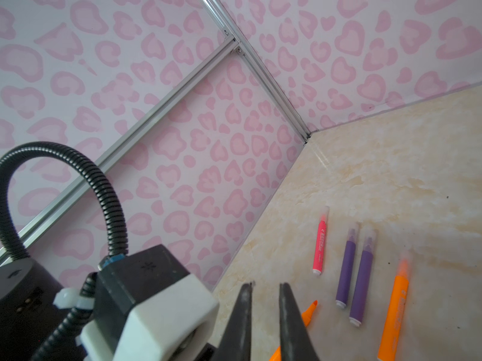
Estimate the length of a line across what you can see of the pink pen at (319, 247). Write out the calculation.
Real size ≈ 14.2 cm
Opposite edges: (316, 274), (325, 206)
Size in pixels = √((325 - 316)² + (274 - 206)²) = 69 px
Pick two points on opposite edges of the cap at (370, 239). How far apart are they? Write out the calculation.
Real size ≈ 3.7 cm
Opposite edges: (368, 251), (372, 229)
Size in pixels = √((372 - 368)² + (251 - 229)²) = 22 px
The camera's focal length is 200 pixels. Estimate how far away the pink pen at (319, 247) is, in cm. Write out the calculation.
Distance = focal length × real size / size in pixels = 200 × 14.2 / 69 = 41.2 cm
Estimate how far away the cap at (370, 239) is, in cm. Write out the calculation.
Distance = focal length × real size / size in pixels = 200 × 3.7 / 22 = 33.6 cm
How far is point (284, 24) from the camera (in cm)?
55.6
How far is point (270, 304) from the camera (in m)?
0.387
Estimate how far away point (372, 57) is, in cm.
48.9
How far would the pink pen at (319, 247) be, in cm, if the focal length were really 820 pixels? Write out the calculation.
Distance = focal length × real size / size in pixels = 820 × 14.2 / 69 = 168.8 cm
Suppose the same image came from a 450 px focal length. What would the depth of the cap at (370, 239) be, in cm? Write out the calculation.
Distance = focal length × real size / size in pixels = 450 × 3.7 / 22 = 75.7 cm
